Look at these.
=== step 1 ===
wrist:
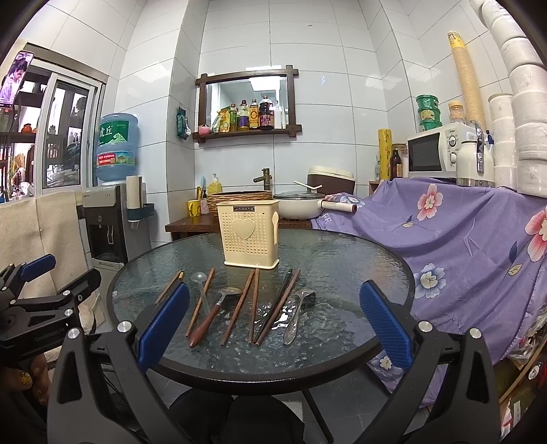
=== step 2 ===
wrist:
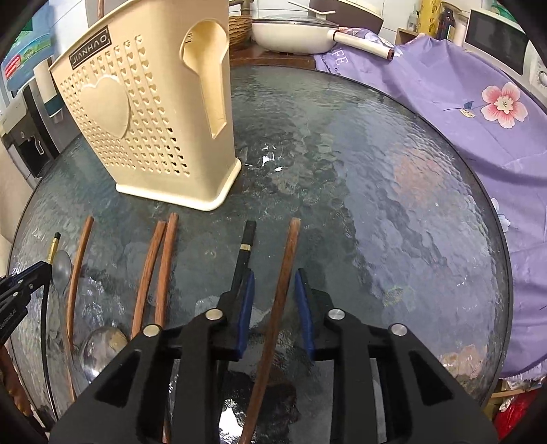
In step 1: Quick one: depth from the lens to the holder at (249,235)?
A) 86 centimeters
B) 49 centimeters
B
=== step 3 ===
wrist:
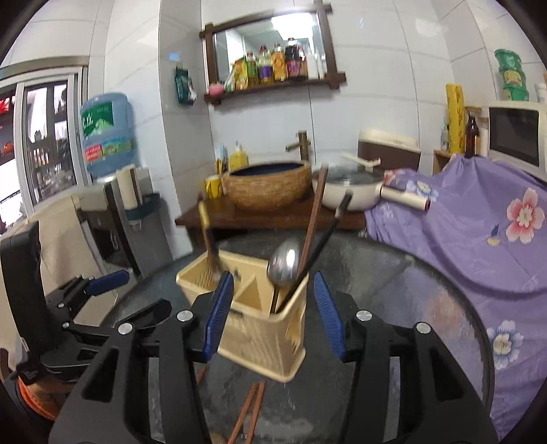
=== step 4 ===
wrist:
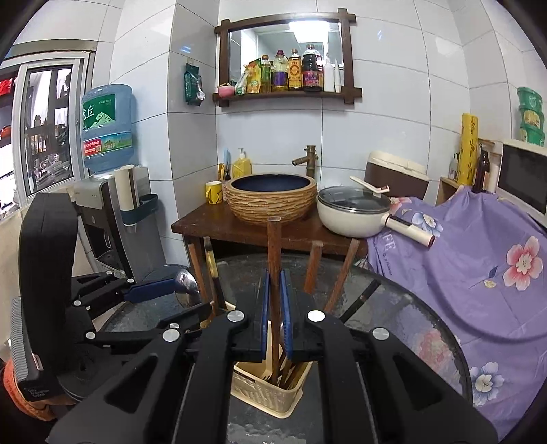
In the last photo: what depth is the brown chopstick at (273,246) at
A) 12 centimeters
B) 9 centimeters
A
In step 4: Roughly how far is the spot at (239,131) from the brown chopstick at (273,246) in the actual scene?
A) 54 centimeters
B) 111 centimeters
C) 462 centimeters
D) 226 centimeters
B
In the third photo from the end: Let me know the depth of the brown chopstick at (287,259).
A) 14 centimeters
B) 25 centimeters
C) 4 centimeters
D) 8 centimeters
A
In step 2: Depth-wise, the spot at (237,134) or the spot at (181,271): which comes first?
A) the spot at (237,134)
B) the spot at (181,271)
B
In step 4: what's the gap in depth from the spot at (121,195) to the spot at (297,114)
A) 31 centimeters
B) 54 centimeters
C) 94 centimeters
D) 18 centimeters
A
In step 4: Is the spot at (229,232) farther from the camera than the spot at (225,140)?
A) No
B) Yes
A
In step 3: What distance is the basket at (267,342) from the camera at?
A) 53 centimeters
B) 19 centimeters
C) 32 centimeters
B
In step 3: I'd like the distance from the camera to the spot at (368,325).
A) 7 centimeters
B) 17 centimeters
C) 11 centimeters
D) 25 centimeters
A
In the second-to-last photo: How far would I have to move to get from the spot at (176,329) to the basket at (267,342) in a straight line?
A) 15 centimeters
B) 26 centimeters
A
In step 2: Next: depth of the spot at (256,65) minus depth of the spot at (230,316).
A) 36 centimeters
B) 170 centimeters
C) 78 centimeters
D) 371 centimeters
A
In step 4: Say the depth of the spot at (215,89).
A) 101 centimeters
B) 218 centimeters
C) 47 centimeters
A
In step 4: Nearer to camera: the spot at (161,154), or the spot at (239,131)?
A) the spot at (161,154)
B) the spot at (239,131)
A
